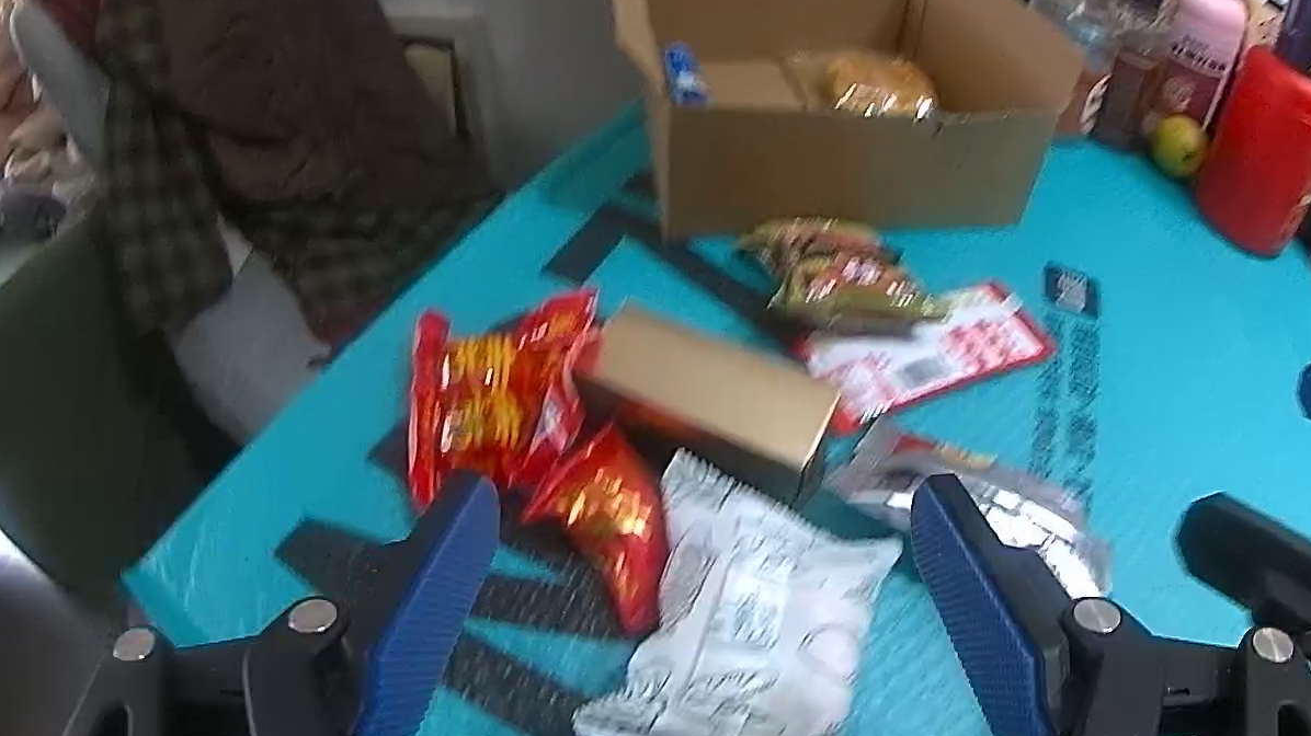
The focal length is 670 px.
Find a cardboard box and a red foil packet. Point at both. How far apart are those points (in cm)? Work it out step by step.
Cardboard box: pixel (733, 405), depth ~ 25.0 cm
Red foil packet: pixel (605, 498), depth ~ 23.0 cm
Gap in the image plane ~ 5.6 cm
Depth gap = 25.0 - 23.0 = 2.0 cm
Total distance = sqrt(gap in the image plane**2 + depth gap**2) = sqrt(5.6**2 + 2.0**2) = 5.9 cm
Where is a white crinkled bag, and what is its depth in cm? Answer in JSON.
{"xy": [745, 677], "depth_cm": 17.7}
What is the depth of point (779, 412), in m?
0.248
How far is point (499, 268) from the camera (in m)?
0.348
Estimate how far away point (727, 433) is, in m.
0.241
